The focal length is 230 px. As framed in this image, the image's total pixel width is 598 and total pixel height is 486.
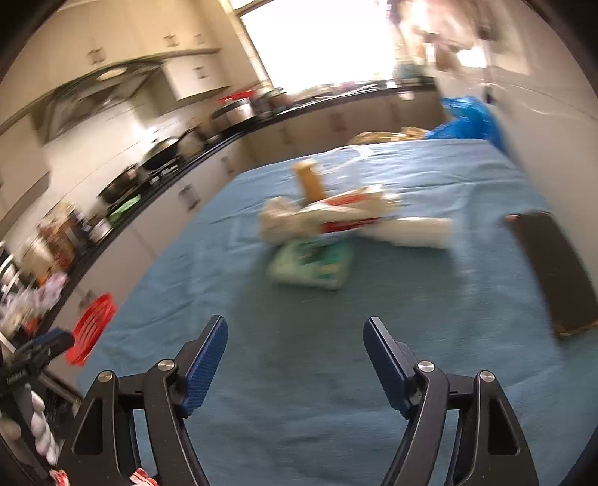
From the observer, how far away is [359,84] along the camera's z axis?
1420 millimetres

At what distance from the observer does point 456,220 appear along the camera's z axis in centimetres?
21.9

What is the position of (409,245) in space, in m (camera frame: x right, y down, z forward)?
(0.120, -0.013, 0.218)

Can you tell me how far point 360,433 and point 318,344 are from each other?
0.271 ft

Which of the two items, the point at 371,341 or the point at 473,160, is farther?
the point at 473,160

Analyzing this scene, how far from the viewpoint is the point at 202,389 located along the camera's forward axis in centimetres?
7.2

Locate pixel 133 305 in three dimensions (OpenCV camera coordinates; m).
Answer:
(-0.285, 0.085, 0.328)

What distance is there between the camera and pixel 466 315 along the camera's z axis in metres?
0.143

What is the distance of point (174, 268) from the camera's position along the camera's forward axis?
0.366 meters

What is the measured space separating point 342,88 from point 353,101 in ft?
1.528

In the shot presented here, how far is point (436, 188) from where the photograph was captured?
0.906 ft

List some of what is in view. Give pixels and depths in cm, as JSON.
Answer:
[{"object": "red-and-white wrapper", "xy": [348, 209], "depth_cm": 23.0}, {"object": "crumpled white bag", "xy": [277, 220], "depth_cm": 26.3}, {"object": "green packet", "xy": [312, 267], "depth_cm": 22.3}, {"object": "tan block", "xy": [310, 179], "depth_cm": 32.1}, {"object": "tabletop", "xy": [311, 349], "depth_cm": 17.8}, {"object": "white tube", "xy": [411, 231], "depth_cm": 20.7}]

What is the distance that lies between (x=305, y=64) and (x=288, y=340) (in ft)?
7.300

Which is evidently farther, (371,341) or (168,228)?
(168,228)

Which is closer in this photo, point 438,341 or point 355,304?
point 438,341

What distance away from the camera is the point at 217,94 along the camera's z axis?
1828mm

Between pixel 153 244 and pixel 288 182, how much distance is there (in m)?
0.862

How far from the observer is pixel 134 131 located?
1233mm
